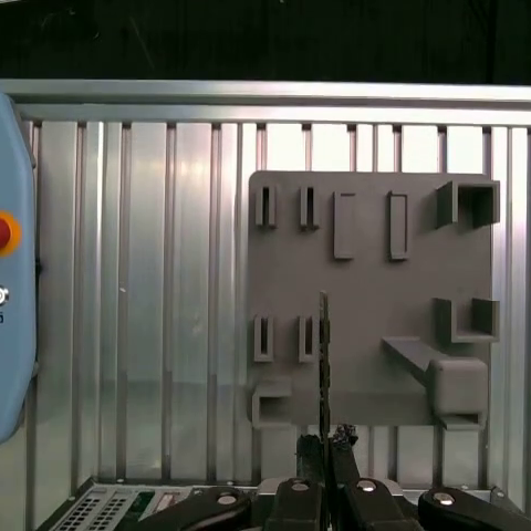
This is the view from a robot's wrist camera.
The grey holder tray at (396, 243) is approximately 19.7 cm in width.
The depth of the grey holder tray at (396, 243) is 36.3 cm.
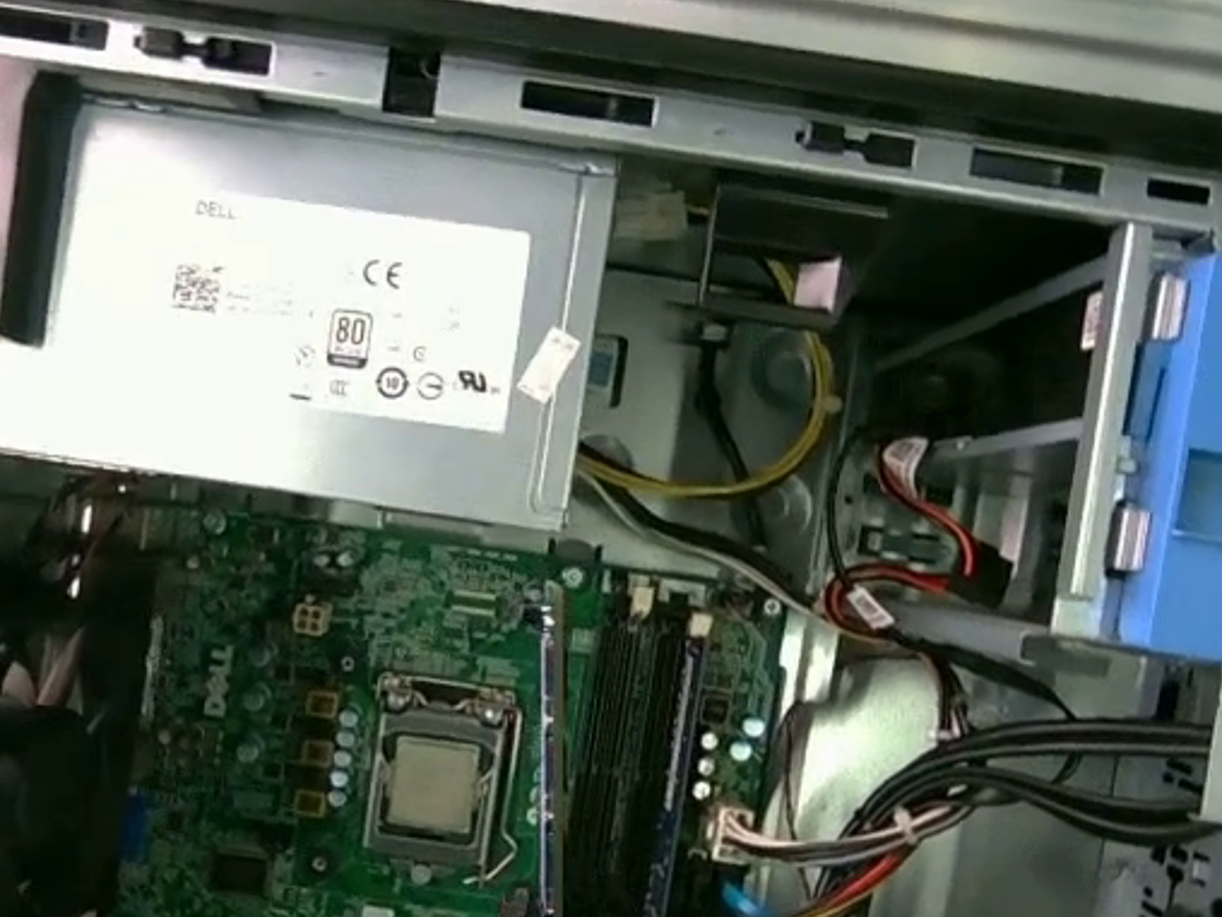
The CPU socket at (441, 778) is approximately 5.0 cm in width.
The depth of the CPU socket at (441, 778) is 34.2 cm.
